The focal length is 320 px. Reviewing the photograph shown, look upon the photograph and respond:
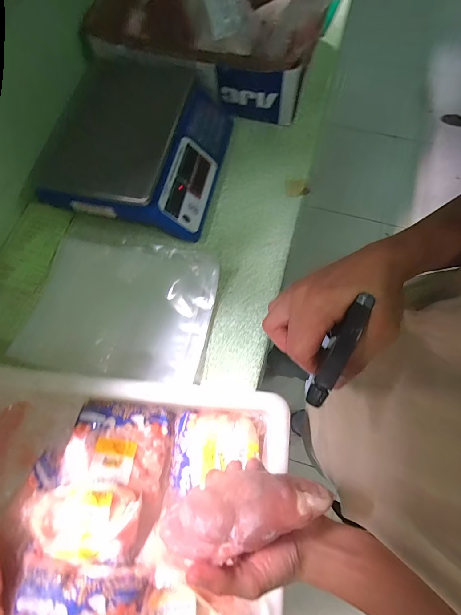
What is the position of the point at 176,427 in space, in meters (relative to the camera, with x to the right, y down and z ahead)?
(-0.084, 0.189, 0.496)

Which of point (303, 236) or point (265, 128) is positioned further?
point (303, 236)

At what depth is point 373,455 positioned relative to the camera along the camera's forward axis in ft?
1.097

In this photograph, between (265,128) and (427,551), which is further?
(265,128)

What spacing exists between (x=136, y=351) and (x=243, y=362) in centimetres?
19.5

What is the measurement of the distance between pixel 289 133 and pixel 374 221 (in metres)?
1.038

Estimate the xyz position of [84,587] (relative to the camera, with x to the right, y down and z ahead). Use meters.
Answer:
(-0.175, 0.336, 0.380)

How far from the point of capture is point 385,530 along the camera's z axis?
0.990ft

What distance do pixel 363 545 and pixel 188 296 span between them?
43.4cm

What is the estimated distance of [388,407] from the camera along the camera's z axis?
1.012 feet

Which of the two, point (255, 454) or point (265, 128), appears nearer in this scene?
point (255, 454)

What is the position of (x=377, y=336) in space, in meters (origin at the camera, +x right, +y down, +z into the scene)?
(0.115, 0.022, 0.247)

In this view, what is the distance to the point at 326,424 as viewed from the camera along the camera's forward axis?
1.424 feet

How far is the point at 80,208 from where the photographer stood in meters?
0.612

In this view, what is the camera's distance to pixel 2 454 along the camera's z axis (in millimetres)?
528

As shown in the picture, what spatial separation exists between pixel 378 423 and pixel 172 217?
471 mm

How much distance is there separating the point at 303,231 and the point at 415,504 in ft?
4.961

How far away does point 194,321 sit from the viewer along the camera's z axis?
22.63 inches

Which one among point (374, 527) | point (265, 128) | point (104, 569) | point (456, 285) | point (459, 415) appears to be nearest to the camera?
point (459, 415)

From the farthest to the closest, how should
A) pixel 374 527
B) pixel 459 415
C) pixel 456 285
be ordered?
pixel 374 527
pixel 456 285
pixel 459 415

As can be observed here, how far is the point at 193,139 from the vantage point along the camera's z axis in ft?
2.131

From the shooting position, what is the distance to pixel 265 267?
635 millimetres

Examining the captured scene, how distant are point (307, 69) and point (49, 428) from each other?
841 millimetres
